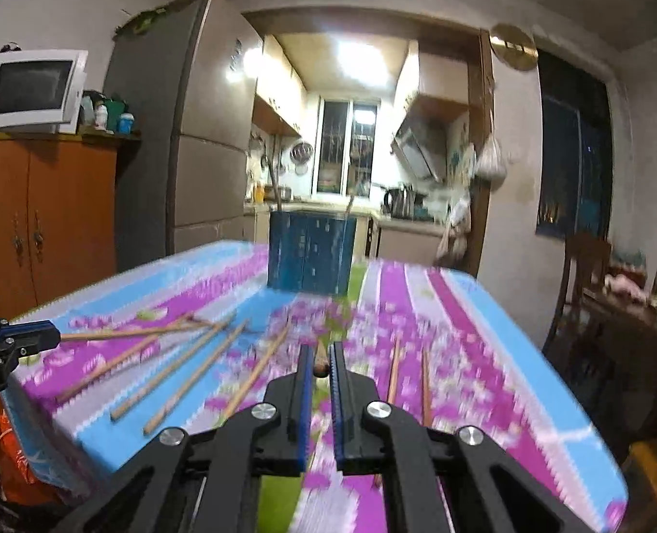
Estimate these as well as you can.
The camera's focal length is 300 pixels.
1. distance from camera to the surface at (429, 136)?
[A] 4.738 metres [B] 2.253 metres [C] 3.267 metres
[B] 2.253 metres
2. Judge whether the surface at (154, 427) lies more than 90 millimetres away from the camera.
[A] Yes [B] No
[A] Yes
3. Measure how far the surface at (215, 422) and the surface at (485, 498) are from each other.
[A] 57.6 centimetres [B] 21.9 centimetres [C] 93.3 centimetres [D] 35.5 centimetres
[B] 21.9 centimetres
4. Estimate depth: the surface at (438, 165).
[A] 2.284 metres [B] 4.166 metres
[A] 2.284 metres
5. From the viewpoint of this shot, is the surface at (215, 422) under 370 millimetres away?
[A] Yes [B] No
[A] Yes
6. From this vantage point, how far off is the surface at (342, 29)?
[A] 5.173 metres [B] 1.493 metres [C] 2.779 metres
[B] 1.493 metres
